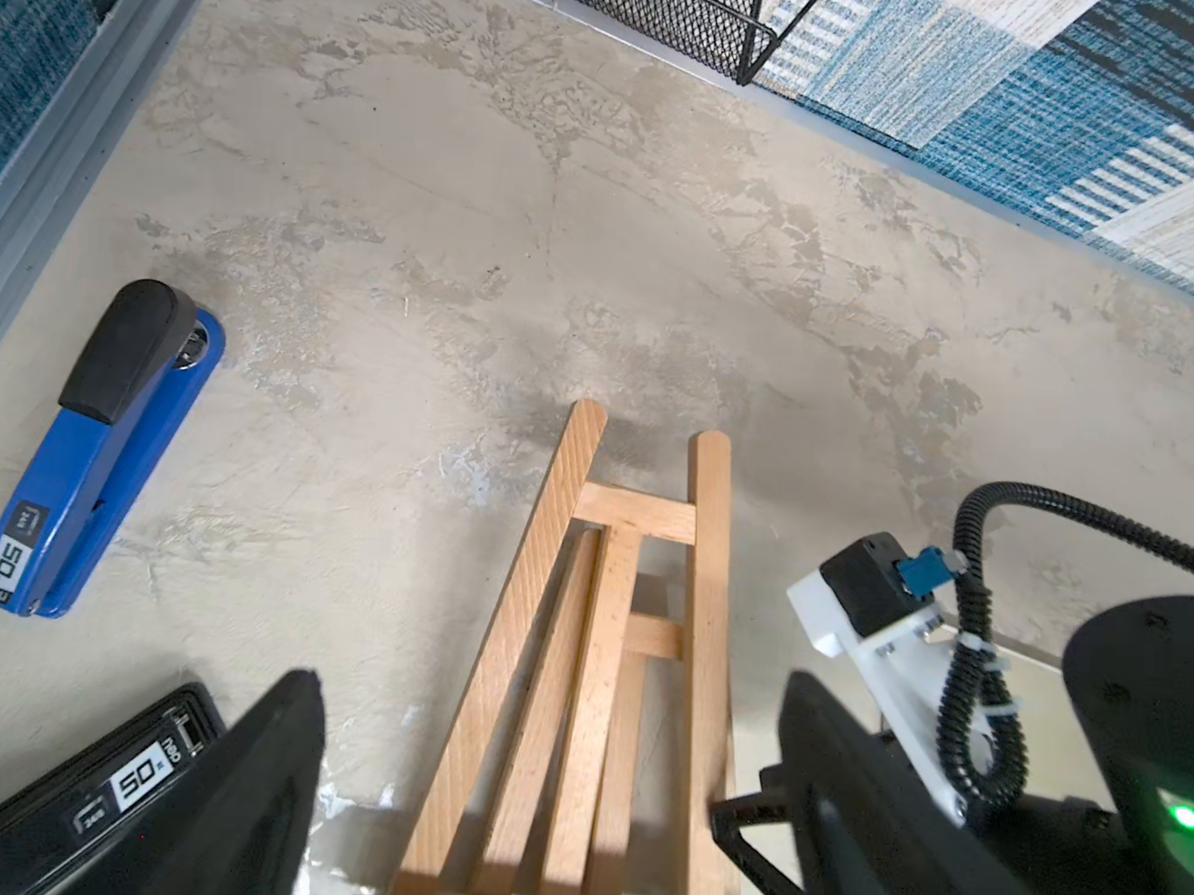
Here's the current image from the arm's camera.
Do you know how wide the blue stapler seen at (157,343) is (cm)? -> Roughly 5.0cm.
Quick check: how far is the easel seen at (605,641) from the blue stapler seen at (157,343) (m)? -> Just about 0.251m.
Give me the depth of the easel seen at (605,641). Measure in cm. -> It's about 29.4cm away.
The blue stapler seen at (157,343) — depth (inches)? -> That's 10.6in.
